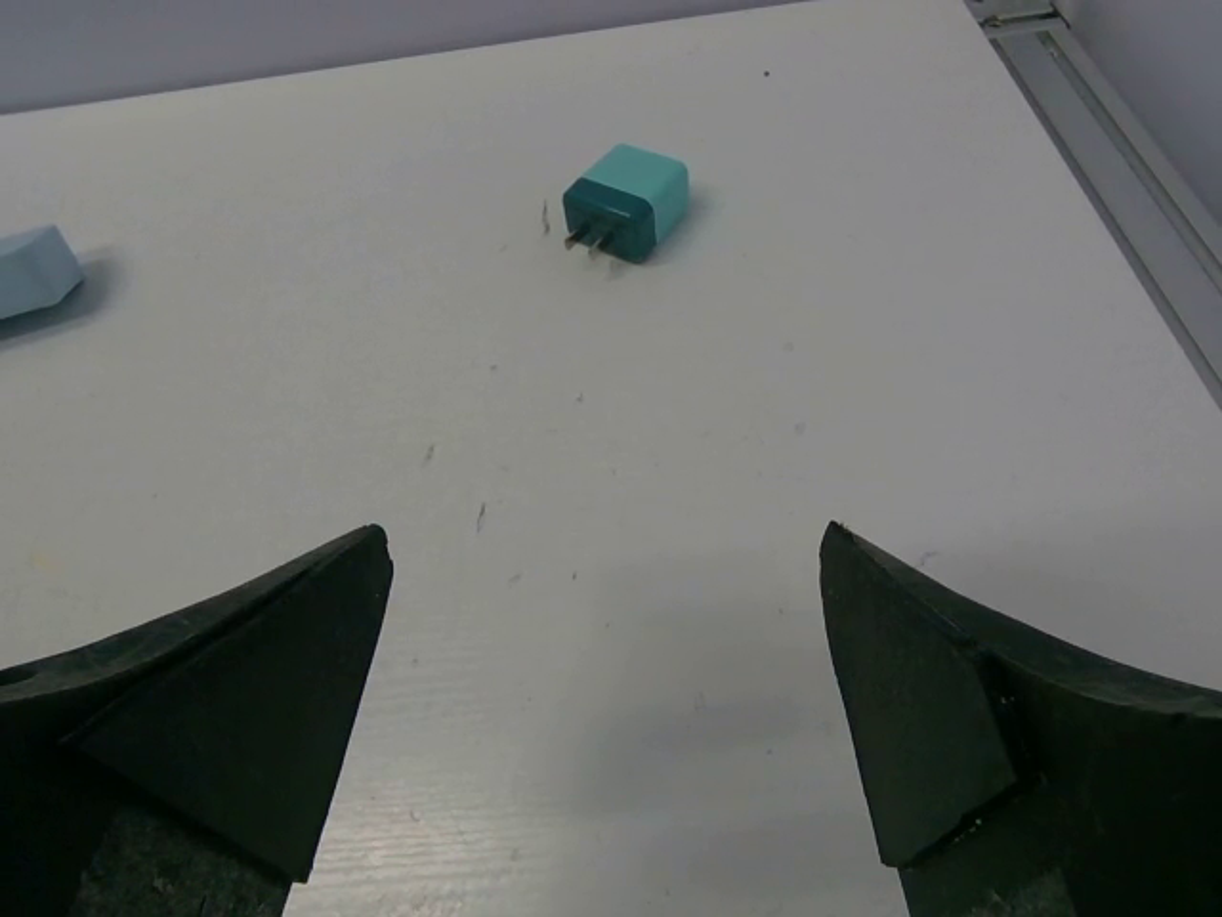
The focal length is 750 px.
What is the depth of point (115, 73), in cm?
45.5
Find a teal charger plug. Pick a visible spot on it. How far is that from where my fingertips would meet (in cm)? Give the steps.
Where the fingertips would meet: pixel (599, 548), depth ≈ 14.9 cm
Teal charger plug: pixel (625, 205), depth ≈ 32.6 cm
Ahead = object depth - fingertip depth = 32.6 - 14.9 = 17.7 cm
Right of the fingertips ≈ 0.5 cm
Down from the fingertips ≈ -12.7 cm
Total distance = sqrt(ahead^2 + right^2 + down^2) = sqrt(17.7^2 + 0.5^2 + (-12.7)^2) = 21.8 cm
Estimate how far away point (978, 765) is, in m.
0.083
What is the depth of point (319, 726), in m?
0.119
